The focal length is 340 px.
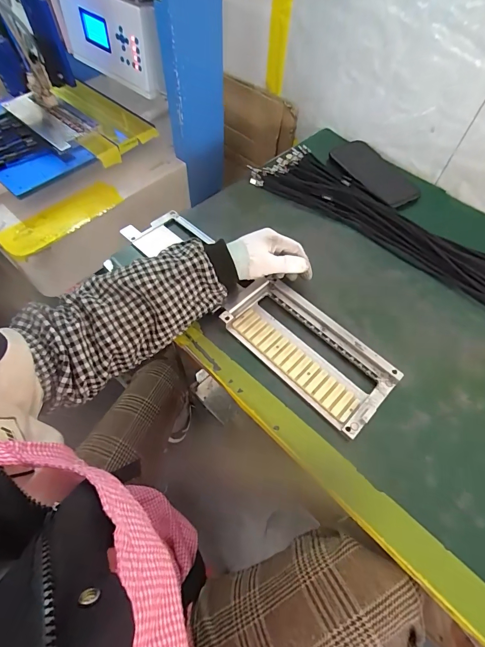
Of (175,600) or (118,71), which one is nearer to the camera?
(175,600)

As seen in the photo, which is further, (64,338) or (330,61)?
(330,61)

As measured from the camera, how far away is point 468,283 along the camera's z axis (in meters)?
0.454

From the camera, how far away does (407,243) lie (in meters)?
0.482

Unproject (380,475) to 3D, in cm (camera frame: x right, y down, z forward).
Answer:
(13.7, 15.1, 34.0)

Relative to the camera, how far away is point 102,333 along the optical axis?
0.344 meters

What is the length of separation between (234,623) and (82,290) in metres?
0.375

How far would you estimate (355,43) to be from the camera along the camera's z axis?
520 mm

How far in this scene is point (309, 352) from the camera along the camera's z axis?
398 millimetres

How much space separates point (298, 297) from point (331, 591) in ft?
0.971

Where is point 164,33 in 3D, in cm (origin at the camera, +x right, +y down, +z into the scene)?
(-11.8, -43.6, 49.3)

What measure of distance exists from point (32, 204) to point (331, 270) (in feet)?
1.658

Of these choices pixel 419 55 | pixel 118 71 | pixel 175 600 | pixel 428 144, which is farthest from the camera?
pixel 118 71

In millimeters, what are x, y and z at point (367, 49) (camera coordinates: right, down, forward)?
(191, -418, 506)

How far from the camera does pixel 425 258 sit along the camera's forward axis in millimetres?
474

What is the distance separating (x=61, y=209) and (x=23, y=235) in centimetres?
7.8

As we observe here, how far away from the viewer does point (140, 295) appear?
1.174 ft

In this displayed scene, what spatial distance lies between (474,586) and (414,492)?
77 millimetres

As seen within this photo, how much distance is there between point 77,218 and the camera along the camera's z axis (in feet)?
1.872

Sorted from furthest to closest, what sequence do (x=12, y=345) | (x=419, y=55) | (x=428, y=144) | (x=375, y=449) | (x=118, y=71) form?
1. (x=118, y=71)
2. (x=428, y=144)
3. (x=419, y=55)
4. (x=375, y=449)
5. (x=12, y=345)

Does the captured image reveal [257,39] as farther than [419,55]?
Yes

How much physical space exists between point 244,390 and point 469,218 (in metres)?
0.457

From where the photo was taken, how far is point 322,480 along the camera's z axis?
33.7 cm
